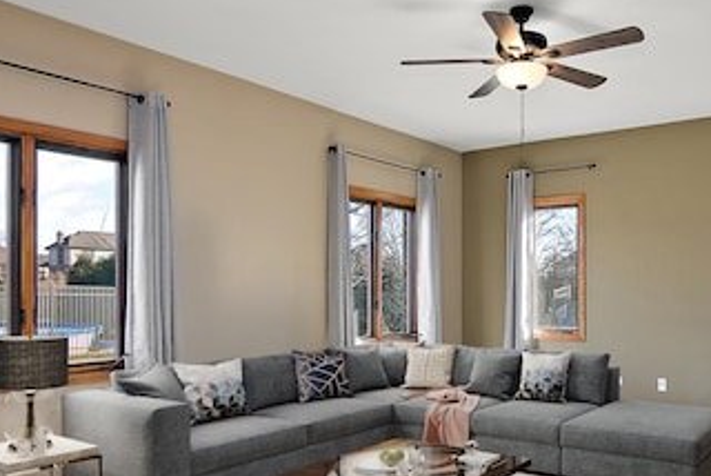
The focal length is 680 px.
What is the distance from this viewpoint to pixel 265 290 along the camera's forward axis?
569 centimetres

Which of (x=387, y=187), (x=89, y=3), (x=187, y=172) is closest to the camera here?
(x=89, y=3)

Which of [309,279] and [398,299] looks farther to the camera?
[398,299]

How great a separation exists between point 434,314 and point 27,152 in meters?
4.14

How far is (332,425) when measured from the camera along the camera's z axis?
184 inches

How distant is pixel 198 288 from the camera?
5.24 m

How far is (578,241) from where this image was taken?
7.08 metres

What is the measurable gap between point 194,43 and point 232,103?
727mm

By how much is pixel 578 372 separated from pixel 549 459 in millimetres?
891

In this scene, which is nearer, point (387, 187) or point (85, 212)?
point (85, 212)

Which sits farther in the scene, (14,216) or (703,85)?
(703,85)

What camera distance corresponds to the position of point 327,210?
626 centimetres

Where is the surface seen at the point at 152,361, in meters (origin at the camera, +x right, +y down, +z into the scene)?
(-1.35, 0.85, 4.75)

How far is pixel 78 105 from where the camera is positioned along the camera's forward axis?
185 inches

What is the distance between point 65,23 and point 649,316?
17.8 feet

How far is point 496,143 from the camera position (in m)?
7.64

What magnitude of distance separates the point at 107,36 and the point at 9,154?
1006 millimetres

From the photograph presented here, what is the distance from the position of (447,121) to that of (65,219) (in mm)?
3542

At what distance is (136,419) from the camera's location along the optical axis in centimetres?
381

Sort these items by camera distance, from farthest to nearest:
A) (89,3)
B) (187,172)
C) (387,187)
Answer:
1. (387,187)
2. (187,172)
3. (89,3)

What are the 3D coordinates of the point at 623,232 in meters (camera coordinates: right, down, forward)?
(2.73, -0.06, 6.70)

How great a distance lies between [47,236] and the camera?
180 inches

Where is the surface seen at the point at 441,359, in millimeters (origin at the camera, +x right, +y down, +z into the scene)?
(744, 1046, 5745)
